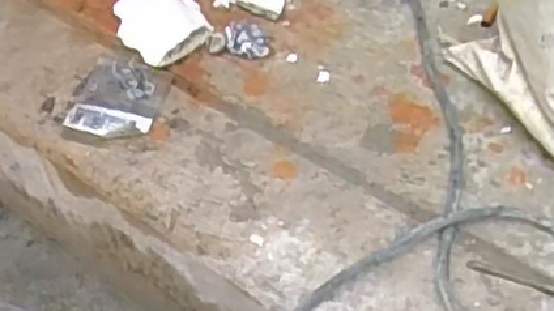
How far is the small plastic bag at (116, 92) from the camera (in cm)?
69.2
